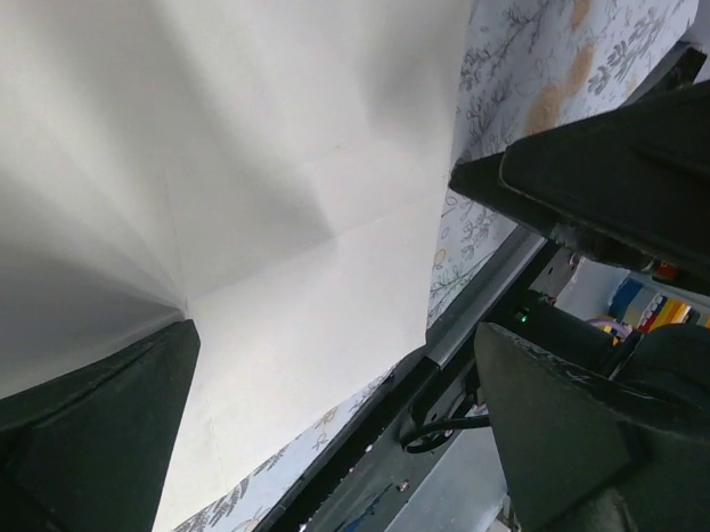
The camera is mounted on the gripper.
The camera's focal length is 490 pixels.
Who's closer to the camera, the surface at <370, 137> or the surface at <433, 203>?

The surface at <370, 137>, it seems.

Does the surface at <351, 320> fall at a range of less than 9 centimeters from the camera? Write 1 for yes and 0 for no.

0

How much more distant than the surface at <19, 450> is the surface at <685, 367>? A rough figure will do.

Roughly 20 centimeters farther from the camera.

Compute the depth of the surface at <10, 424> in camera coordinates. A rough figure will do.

About 7 centimeters from the camera.

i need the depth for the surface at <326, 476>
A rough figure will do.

It's roughly 28 centimeters from the lens.

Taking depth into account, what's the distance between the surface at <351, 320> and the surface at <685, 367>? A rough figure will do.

About 19 centimeters, straight-line.

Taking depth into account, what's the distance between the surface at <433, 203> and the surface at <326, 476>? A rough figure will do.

Roughly 17 centimeters in a straight line.

